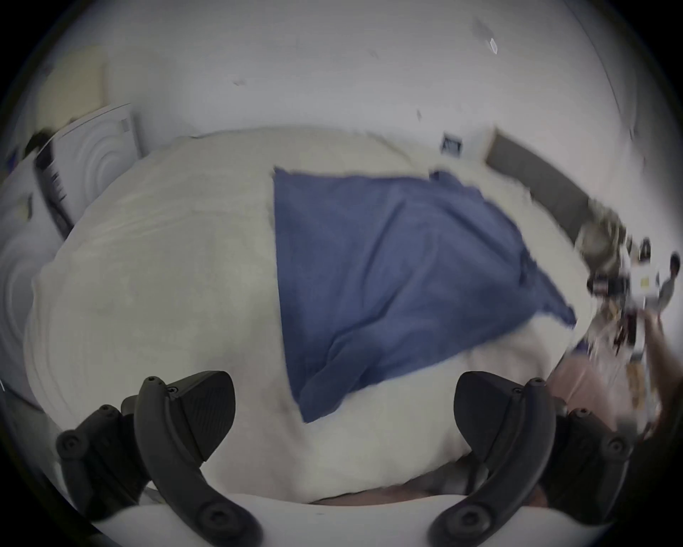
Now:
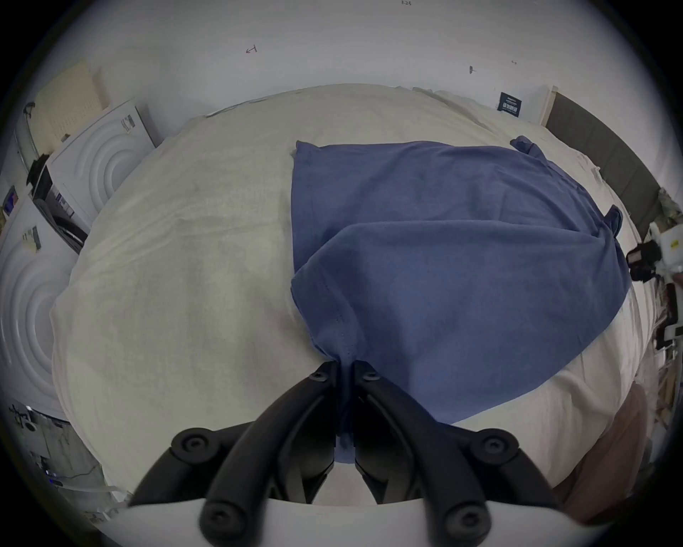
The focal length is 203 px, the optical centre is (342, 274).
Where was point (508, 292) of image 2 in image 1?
[402, 254]
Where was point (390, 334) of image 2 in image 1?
[328, 264]
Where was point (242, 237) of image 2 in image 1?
[244, 220]
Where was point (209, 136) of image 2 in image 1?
[202, 153]
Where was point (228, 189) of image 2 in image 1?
[229, 194]
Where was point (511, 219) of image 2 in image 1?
[411, 220]
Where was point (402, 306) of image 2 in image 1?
[335, 252]
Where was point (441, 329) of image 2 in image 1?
[357, 265]
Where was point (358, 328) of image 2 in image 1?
[311, 260]
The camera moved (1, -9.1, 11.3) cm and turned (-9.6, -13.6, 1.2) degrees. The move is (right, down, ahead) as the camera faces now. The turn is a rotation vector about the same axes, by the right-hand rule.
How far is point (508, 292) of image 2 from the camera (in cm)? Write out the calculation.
Same point in image 1: (402, 254)
Lens distortion: too large to triangulate
Depth ≈ 13.2 cm
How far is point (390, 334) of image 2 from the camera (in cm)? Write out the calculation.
Same point in image 1: (328, 264)
Lens distortion: small
Without the rotation = (328, 264) rotated by (9.6, 13.6, -1.2) degrees = (376, 229)
Shift in y = 229 - 334 = -105 px
Pixels from centre = 229 - 274 = -45 px
Depth = (focal length * move down - pixels from centre * move ahead) / shift = (203 * (-9.1) - (-45) * 11.3) / (-105) = (-1847.3 - (-508.5)) / (-105) = -1338.8 / (-105) = 12.8 cm
